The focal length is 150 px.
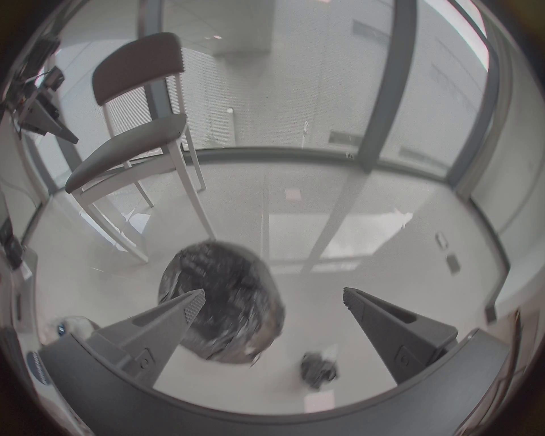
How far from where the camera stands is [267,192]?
2.597 ft

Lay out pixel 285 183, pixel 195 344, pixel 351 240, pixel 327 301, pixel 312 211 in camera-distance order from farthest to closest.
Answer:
pixel 285 183
pixel 312 211
pixel 351 240
pixel 327 301
pixel 195 344

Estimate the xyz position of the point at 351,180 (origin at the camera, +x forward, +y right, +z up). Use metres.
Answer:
(0.901, 0.537, 0.256)

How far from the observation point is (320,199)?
0.766 metres

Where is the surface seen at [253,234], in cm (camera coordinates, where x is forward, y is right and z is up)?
(61.7, -7.8, -6.8)

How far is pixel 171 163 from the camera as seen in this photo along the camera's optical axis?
1.007ft

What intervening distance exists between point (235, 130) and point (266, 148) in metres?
0.260

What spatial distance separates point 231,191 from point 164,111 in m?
0.730

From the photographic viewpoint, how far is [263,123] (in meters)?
0.896

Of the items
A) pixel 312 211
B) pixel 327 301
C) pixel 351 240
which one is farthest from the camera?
pixel 312 211

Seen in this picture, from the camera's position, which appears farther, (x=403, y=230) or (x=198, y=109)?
(x=198, y=109)

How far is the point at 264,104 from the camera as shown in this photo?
79.8 cm

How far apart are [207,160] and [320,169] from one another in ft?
2.664

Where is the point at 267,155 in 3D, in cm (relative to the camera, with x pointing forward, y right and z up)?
(99.0, -3.5, 44.2)

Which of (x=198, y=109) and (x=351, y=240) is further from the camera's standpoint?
(x=198, y=109)

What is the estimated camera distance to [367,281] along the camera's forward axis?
48.2 cm

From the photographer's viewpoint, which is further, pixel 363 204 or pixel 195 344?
pixel 363 204

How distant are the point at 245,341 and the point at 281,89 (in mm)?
1134

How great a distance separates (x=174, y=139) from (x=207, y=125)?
31.83 inches

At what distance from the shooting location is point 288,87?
0.718 meters

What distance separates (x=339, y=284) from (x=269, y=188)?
590 mm

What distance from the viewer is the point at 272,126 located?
0.914 m

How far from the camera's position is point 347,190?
0.827 meters
